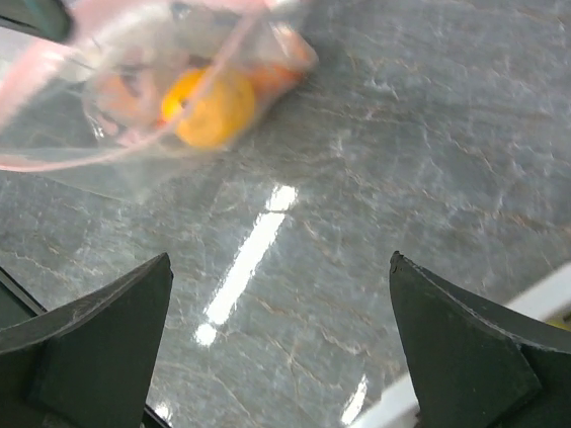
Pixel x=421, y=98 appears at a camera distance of 0.357 metres.
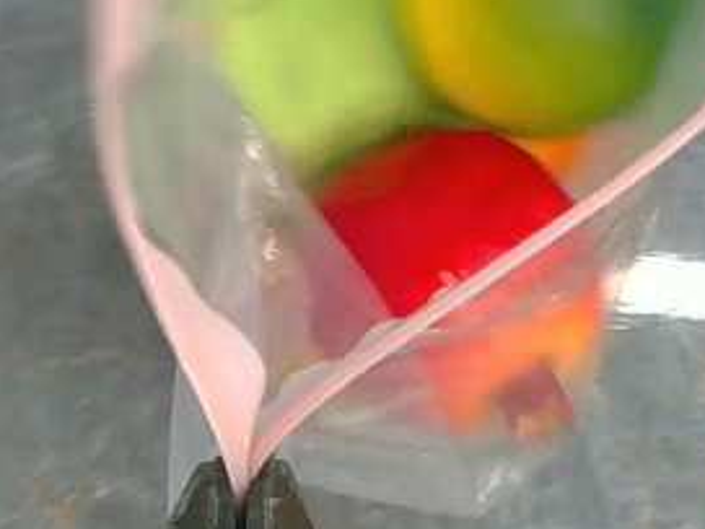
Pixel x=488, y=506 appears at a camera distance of 0.416 metres.
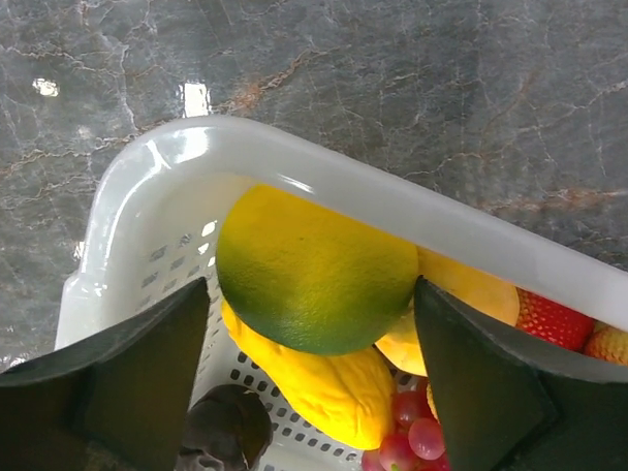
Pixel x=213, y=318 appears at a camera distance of 0.207 metres.
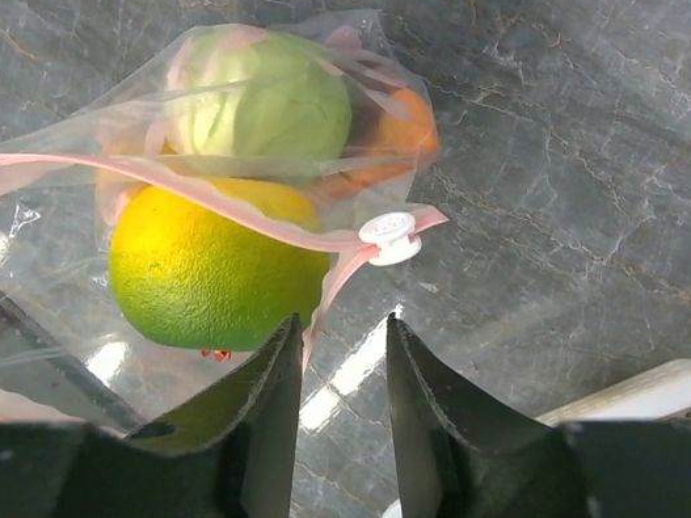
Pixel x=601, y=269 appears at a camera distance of 0.349 metres.
